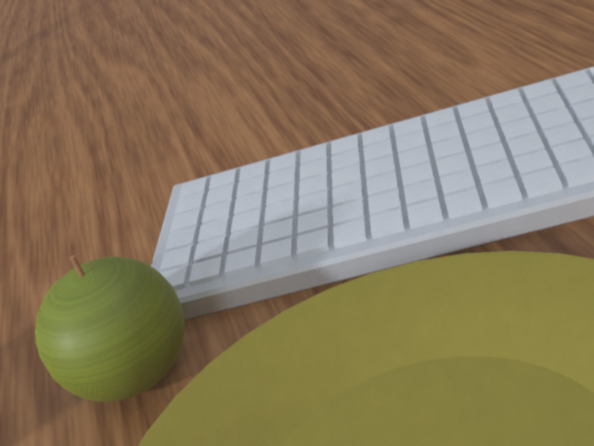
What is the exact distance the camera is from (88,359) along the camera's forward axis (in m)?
0.382

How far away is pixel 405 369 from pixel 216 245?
14.5 centimetres

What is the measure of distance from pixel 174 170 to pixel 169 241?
0.417 ft

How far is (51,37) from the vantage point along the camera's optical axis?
1026 millimetres

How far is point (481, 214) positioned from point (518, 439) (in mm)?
135

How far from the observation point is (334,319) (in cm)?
39.4

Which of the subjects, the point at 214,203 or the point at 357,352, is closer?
the point at 357,352

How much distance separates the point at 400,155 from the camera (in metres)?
0.493

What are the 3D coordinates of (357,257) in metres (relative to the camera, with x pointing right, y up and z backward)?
(0.029, -0.017, -0.432)

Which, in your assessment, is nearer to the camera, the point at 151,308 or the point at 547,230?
the point at 151,308

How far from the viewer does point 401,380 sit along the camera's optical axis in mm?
363

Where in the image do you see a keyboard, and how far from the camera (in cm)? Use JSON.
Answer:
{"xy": [383, 197], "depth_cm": 46.1}

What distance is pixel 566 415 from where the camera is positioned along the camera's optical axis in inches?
12.62

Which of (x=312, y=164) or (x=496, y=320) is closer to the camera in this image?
(x=496, y=320)

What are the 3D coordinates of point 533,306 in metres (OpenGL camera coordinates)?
(0.095, -0.034, -0.364)

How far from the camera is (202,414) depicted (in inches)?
14.51

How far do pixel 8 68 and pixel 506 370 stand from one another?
0.772m

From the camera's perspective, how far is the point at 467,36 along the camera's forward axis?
0.645 metres
